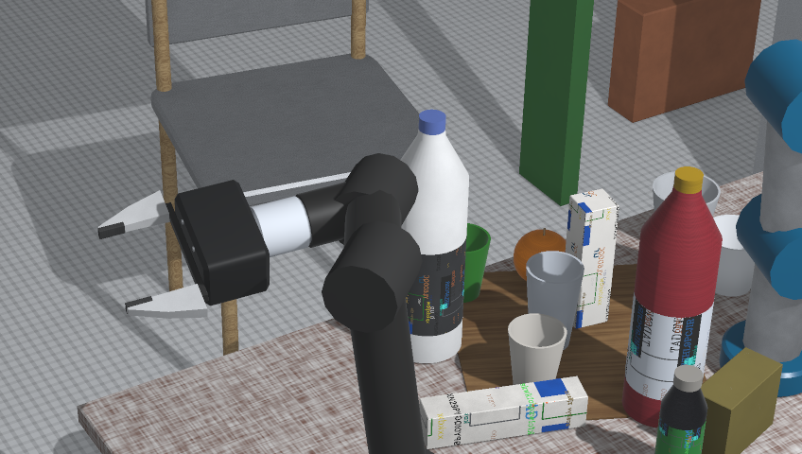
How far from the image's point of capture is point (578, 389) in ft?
6.587

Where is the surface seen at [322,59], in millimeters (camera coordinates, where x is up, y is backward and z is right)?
(318, -3385, -148)

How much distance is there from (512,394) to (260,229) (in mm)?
476

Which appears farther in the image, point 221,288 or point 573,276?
point 573,276

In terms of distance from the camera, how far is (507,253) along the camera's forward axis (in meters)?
3.670

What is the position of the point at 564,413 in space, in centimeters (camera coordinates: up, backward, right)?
(-20.9, -200.2, 18.3)

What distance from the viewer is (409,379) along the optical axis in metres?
1.575

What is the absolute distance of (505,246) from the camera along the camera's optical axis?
3.691 metres

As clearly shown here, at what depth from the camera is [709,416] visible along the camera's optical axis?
1.943 metres

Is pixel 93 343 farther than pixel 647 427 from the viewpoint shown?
Yes

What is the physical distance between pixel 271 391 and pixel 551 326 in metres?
0.332

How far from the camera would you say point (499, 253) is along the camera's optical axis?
366.7 cm

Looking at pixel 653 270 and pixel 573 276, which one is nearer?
pixel 653 270

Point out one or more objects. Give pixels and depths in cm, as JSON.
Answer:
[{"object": "cup", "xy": [535, 347], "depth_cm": 201.4}, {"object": "box", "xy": [740, 402], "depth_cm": 193.0}]

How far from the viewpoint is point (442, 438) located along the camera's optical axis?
77.87 inches

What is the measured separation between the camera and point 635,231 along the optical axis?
7.766ft

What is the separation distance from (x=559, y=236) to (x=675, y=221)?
353 millimetres

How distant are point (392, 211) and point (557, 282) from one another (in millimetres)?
491
